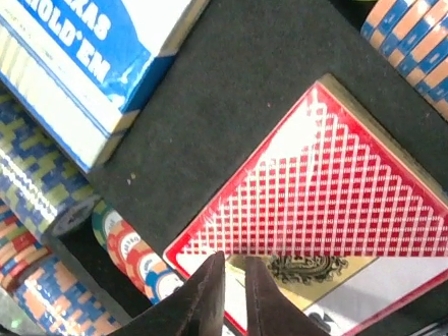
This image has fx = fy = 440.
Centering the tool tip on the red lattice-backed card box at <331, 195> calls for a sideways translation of 2.9 centimeters to the right.
